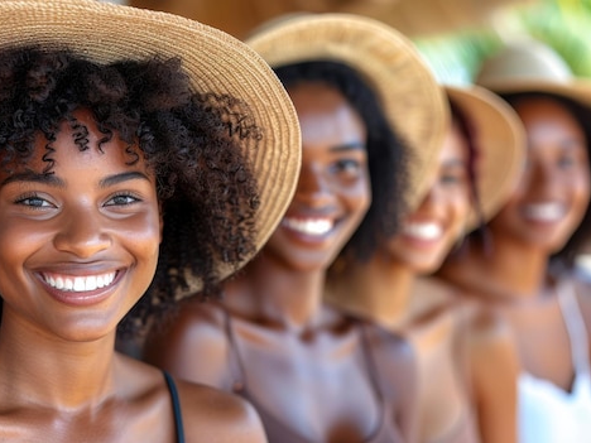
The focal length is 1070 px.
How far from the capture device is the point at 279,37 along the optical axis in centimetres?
284

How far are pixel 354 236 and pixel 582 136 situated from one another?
116 centimetres

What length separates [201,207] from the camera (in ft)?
7.35

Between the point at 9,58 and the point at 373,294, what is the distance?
1.94m

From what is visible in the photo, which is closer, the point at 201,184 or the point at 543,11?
the point at 201,184

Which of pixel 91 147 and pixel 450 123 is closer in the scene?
pixel 91 147

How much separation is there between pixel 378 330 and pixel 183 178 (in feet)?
3.83

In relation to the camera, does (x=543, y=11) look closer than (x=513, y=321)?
No

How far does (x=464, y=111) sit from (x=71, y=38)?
6.81 ft

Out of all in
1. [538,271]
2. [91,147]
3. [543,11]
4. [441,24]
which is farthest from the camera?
[543,11]

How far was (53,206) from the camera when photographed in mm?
1872

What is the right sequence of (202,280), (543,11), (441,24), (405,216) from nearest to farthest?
1. (202,280)
2. (405,216)
3. (441,24)
4. (543,11)

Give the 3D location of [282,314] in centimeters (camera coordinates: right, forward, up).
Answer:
(-4, 295, -26)

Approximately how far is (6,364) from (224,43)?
732mm

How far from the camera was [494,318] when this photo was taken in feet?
12.4

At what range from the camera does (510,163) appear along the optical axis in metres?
3.85

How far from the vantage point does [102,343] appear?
2073 mm

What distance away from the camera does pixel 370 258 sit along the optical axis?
3442 millimetres

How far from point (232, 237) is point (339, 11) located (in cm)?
312

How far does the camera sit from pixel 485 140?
3.90m

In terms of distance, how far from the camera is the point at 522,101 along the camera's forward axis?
13.2ft

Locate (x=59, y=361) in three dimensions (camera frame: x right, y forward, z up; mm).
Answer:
(-450, 2023, -268)

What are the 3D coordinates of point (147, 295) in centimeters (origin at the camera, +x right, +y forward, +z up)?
(-34, 240, -17)
